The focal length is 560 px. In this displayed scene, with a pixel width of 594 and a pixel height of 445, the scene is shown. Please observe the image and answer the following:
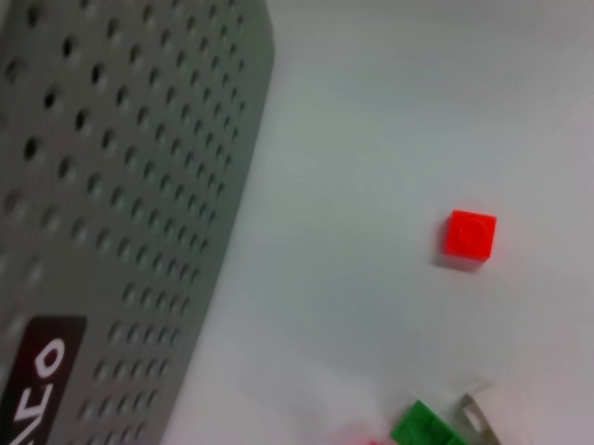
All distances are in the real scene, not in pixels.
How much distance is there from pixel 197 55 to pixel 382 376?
0.130 metres

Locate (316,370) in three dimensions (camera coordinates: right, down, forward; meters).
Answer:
(0.010, 0.054, 0.213)

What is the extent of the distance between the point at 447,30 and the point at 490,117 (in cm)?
4.1

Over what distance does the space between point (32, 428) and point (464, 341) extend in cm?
14.5

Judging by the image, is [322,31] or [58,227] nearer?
[58,227]

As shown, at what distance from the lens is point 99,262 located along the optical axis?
0.426 ft

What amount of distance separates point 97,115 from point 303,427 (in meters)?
0.141

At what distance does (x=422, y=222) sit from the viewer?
218mm

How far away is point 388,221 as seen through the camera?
22.0cm

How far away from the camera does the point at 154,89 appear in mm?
137

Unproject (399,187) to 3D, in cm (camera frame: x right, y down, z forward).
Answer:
(4.3, -1.5, 22.2)

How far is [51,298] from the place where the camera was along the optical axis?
4.57 inches

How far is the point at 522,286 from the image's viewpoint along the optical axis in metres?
0.207

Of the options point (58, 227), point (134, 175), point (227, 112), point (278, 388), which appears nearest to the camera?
point (58, 227)

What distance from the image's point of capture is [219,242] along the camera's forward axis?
8.02 inches

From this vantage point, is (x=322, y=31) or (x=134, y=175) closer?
(x=134, y=175)

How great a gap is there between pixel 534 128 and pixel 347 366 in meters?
0.115

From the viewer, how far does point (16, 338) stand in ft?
0.357

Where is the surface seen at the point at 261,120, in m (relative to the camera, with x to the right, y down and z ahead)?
(-0.012, -0.043, 0.226)

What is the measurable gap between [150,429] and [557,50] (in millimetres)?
205

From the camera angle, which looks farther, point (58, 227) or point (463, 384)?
point (463, 384)

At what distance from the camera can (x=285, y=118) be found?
236mm

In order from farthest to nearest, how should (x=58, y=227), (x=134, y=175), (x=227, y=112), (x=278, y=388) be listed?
(x=278, y=388)
(x=227, y=112)
(x=134, y=175)
(x=58, y=227)
